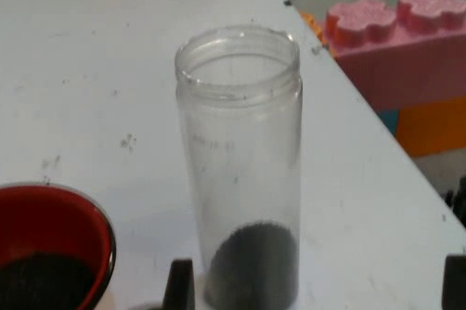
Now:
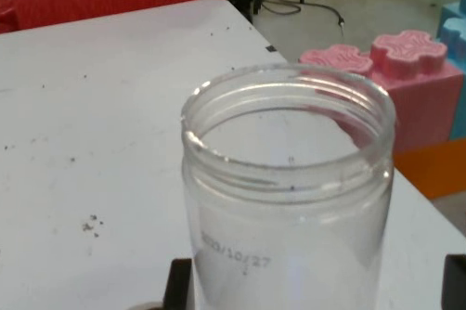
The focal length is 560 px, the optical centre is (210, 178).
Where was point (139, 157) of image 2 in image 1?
[167, 92]
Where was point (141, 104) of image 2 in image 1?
[172, 49]
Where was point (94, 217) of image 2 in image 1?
[129, 135]
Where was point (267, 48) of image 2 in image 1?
[285, 2]
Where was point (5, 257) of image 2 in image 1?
[63, 162]
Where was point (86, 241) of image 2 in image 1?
[123, 154]
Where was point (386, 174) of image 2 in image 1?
[289, 91]
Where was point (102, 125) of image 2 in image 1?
[139, 66]
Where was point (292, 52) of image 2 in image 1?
[332, 3]
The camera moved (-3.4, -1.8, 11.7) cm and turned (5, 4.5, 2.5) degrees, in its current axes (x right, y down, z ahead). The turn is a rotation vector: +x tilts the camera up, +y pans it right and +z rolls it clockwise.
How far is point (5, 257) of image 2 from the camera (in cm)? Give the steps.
Same point in image 1: (63, 162)
Lens distortion: small
Corrected for the turn = (63, 162) rotated by (-5, -4.5, -2.5) degrees = (15, 219)
Shift in y = 219 - 257 = -38 px
Pixels from centre = 219 - 178 = 41 px
Depth = (focal length · move down - pixels from centre · move ahead) / shift = (560 · (-1.8) - 41 · 11.7) / (-38) = (-1008 - 479.7) / (-38) = -1487.7 / (-38) = 39.1 cm
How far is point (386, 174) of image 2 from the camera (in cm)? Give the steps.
Same point in image 1: (289, 91)
Lens distortion: small
Corrected for the turn = (289, 91) rotated by (-5, -4.5, -2.5) degrees = (241, 139)
Shift in x = 241 - 386 = -145 px
Pixels from centre = 241 - 210 = 31 px
Depth = (focal length · move right - pixels from centre · move ahead) / shift = (560 · (-3.4) - 31 · 11.7) / (-145) = (-1904 - 362.7) / (-145) = -2266.7 / (-145) = 15.6 cm
